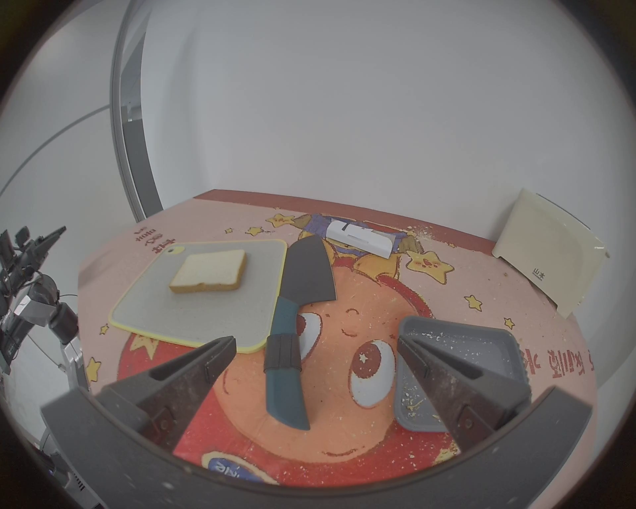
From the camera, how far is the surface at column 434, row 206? The surface at column 434, row 206 appears at a camera distance of 14.4 inches.
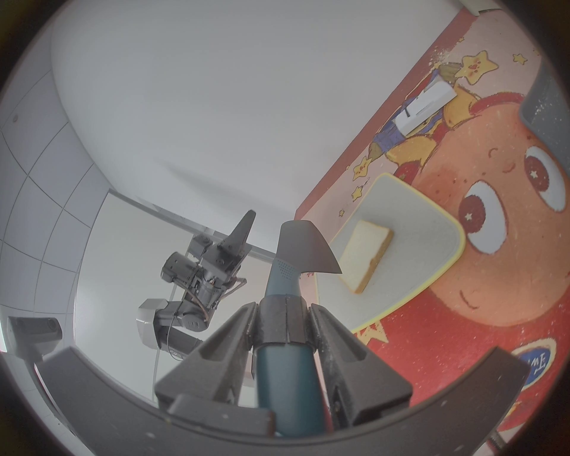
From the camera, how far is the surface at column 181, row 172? The surface at column 181, row 172 appears at a camera distance of 31.1 inches.
